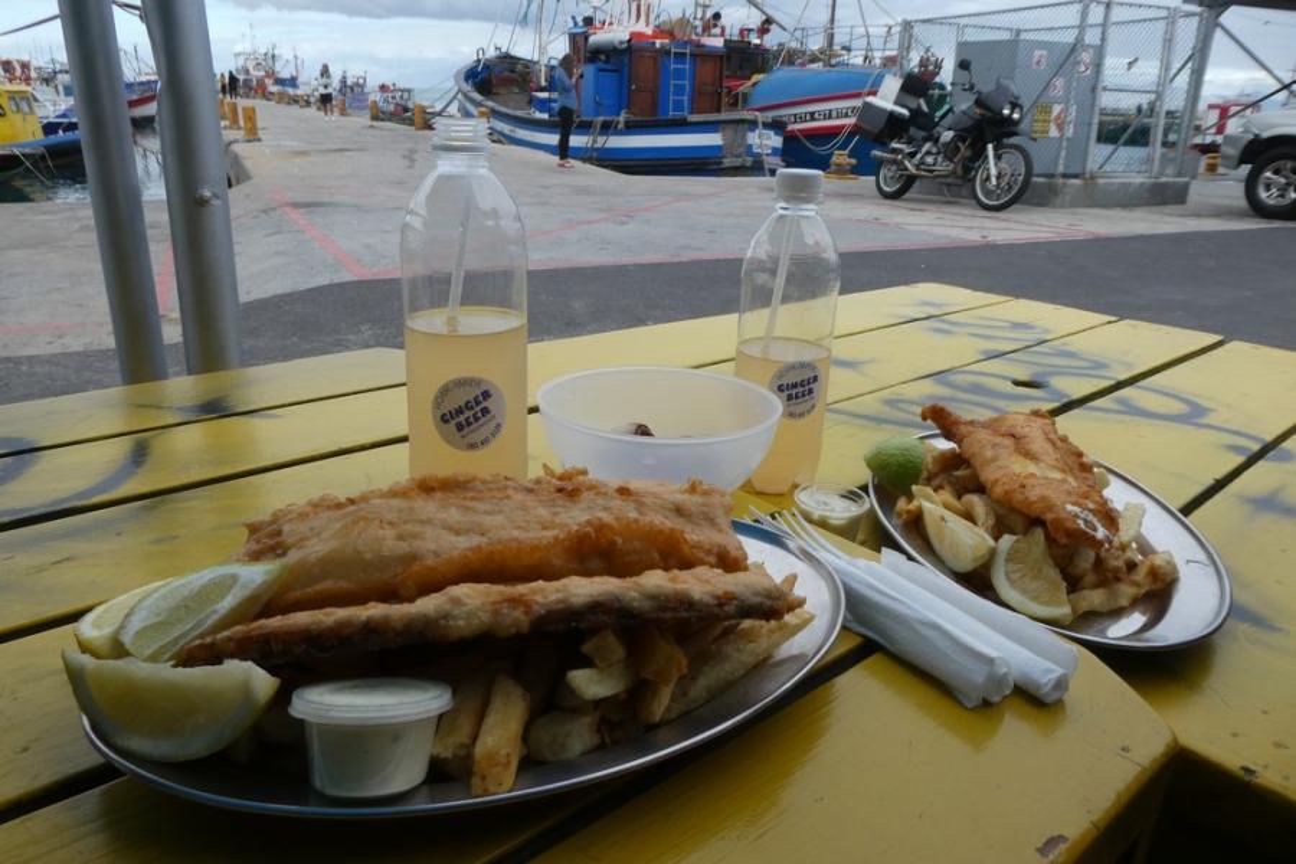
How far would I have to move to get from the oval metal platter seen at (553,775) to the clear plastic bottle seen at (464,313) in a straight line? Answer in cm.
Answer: 31.1
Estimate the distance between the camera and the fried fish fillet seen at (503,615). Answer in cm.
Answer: 42.6
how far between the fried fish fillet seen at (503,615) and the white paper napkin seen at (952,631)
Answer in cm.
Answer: 21.2
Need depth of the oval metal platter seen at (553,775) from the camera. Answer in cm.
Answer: 42.8
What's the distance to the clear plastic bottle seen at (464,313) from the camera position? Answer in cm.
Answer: 66.3
